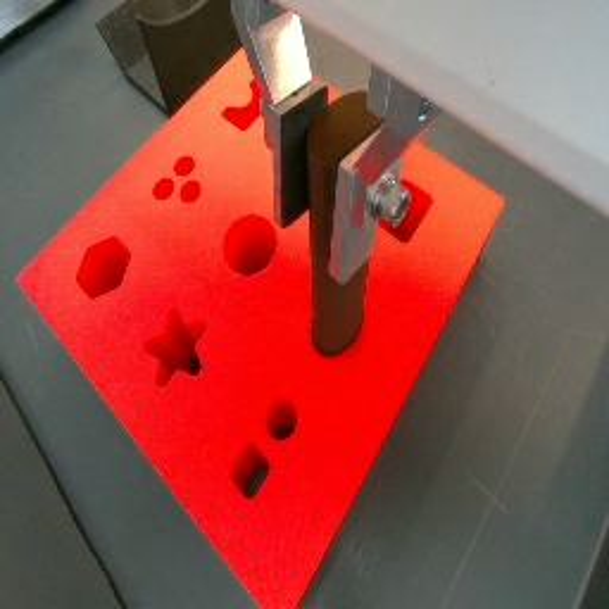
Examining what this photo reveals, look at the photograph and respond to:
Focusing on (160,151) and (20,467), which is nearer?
(20,467)

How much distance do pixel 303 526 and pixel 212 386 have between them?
0.238 ft

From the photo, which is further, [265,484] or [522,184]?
[522,184]

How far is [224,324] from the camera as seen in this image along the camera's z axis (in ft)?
0.714

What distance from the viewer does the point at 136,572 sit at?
217 mm

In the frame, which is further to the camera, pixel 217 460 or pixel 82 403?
pixel 82 403

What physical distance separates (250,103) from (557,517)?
29.1cm

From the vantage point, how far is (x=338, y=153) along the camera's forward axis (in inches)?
4.96

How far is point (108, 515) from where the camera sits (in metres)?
0.230

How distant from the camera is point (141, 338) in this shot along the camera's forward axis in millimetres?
217

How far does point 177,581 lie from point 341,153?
0.200 metres

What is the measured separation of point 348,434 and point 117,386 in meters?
0.129

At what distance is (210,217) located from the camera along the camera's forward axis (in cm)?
24.8

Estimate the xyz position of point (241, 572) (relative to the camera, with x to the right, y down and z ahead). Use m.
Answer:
(-0.026, 0.091, 0.170)

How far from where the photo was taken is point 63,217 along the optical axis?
325mm

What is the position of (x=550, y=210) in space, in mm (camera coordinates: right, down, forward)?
(201, -58, 293)

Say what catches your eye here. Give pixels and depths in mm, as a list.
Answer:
- red board (369,467): 184 mm

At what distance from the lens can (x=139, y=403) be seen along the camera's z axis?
203 mm
